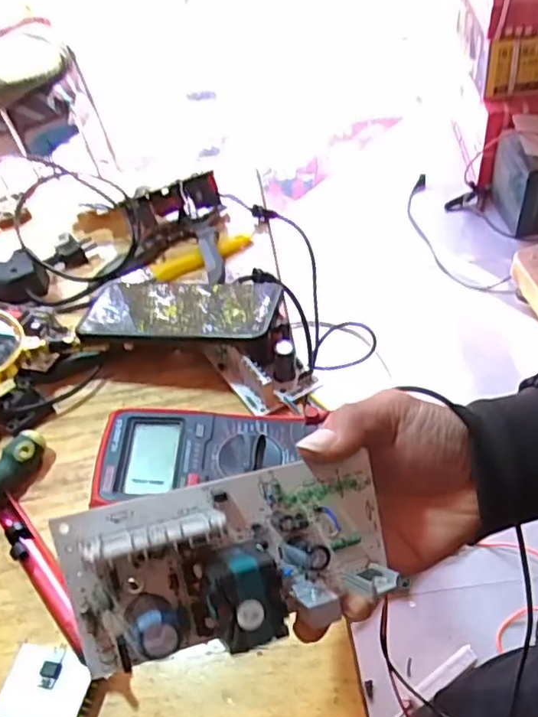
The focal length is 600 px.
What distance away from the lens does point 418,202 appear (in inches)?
64.42

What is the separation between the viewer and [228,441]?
444mm

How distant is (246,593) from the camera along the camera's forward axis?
0.23 meters

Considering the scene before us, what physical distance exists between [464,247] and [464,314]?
0.21m

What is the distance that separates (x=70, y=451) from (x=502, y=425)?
1.149 feet

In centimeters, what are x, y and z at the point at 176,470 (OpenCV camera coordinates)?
(-6.2, 8.4, 43.3)

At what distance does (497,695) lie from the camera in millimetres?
477

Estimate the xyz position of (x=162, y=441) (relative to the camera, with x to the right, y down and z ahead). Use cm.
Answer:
(-7.4, 6.6, 45.3)

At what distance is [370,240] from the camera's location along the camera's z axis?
1537mm

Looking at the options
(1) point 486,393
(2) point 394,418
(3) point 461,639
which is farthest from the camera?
(1) point 486,393

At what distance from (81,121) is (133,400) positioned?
1.01m

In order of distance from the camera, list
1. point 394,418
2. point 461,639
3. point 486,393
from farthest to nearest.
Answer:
point 486,393 > point 461,639 > point 394,418

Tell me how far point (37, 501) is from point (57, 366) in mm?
128

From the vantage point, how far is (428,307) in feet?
4.61

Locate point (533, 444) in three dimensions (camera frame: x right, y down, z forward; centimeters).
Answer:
(15.3, 5.0, 32.4)

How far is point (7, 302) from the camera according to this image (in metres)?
0.61

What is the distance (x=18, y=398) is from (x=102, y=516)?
325 mm

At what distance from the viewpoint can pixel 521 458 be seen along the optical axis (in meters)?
0.32

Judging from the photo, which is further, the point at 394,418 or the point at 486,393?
the point at 486,393

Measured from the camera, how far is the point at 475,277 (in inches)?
55.86

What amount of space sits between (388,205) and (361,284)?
0.30m
